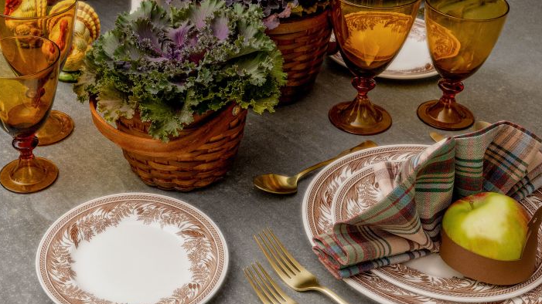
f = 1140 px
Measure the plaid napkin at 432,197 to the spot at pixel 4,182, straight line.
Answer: About 44.5 cm
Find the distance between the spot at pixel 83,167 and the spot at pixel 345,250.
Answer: About 31.8 cm
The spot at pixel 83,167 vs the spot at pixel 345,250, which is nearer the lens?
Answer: The spot at pixel 345,250
